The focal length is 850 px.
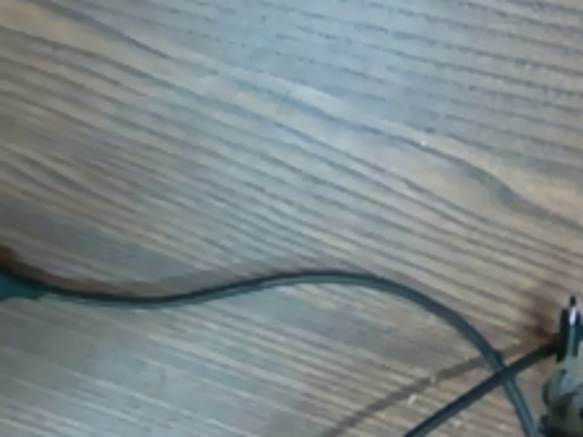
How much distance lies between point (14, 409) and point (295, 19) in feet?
0.565

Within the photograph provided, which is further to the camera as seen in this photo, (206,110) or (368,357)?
(368,357)

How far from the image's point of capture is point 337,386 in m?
0.326

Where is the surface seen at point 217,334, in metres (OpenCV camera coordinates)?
(-0.028, 0.041, 0.312)

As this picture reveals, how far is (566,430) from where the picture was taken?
10.1 cm

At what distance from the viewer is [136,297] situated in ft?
0.996

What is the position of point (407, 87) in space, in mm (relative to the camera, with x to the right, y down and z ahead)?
(40, -47, 311)

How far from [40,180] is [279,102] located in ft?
0.292

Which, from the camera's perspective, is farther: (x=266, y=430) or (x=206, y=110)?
(x=266, y=430)

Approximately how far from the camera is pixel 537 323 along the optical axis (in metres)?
0.338

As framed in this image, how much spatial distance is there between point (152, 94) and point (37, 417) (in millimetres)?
124

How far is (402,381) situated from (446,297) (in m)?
0.035

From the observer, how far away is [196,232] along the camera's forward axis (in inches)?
11.97

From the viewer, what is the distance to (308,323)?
1.046 feet

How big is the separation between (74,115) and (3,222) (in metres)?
0.045

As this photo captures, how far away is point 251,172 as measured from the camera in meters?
0.304

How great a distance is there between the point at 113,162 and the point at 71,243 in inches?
1.28

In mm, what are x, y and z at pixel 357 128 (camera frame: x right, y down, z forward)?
(23, -32, 310)

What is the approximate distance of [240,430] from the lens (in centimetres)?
32.1

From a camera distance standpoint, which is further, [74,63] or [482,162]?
[482,162]

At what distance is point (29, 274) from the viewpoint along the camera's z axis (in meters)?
0.294
